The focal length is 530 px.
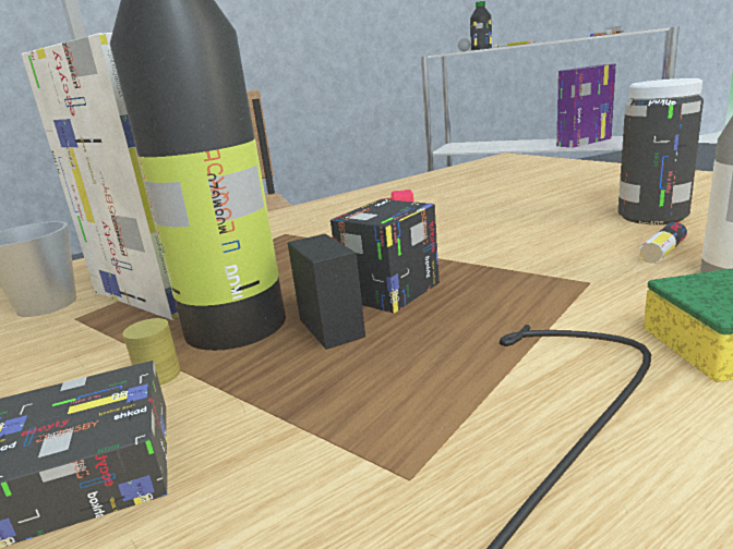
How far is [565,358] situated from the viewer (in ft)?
1.197

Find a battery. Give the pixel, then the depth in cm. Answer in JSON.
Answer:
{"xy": [662, 242], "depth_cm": 49.5}

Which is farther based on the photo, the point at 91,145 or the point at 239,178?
the point at 91,145

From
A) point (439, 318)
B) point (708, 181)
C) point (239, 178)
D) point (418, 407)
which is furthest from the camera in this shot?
point (708, 181)

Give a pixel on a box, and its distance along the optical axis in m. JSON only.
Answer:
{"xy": [327, 290], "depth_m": 0.392}

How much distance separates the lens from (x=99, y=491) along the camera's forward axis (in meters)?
0.267

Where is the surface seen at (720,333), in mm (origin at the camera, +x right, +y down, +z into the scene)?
(206, 35, 314)

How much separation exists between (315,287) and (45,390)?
0.183 meters

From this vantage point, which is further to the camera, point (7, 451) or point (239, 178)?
point (239, 178)

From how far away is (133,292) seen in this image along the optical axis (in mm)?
515

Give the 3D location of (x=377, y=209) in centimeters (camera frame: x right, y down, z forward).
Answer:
(1.0, -5.8, 47.5)

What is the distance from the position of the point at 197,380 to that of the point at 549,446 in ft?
0.793

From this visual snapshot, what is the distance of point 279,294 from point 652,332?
0.285 metres

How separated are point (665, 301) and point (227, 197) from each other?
1.024 ft

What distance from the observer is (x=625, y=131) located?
590 mm

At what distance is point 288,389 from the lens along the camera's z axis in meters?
0.362

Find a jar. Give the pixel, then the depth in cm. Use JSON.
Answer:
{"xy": [660, 150], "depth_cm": 56.3}

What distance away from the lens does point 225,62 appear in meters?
0.365

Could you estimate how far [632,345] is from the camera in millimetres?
367

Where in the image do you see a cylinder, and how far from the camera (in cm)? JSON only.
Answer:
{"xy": [153, 346], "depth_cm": 37.2}

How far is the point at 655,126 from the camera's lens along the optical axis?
1.828ft
